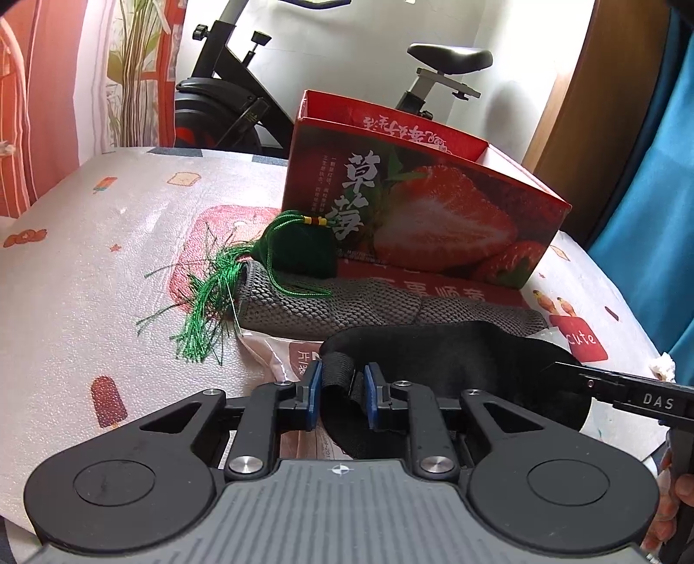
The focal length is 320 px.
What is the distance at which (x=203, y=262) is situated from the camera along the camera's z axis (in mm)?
273

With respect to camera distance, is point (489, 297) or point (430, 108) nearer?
point (489, 297)

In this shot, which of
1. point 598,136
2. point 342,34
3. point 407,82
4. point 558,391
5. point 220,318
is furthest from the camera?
point 407,82

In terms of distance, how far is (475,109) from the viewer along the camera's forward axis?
0.913 m

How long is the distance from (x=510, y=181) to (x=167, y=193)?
387mm

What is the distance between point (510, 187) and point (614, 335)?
0.319m

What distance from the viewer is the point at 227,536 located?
0.129 feet

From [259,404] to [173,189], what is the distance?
1.204ft

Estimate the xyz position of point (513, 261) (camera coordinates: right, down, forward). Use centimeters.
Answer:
(20.1, -3.6, 34.2)

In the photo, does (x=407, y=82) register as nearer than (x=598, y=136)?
No

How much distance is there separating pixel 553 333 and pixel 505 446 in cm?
27.4

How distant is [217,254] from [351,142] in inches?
6.14

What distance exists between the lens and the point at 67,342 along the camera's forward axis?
0.170 m

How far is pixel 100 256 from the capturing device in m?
0.240

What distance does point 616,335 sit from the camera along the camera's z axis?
36.5 centimetres

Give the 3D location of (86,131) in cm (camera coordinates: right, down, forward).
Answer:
(-40.7, -25.5, 34.6)

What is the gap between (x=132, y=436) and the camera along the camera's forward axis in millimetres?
61

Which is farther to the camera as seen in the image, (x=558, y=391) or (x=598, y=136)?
(x=598, y=136)

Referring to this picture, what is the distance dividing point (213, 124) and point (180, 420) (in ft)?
3.042

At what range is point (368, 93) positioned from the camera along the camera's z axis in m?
1.032

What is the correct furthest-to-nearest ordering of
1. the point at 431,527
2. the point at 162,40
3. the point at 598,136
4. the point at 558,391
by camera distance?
1. the point at 598,136
2. the point at 162,40
3. the point at 558,391
4. the point at 431,527

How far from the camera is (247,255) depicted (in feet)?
0.968

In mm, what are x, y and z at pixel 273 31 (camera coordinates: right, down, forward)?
(-239, -910, 840)
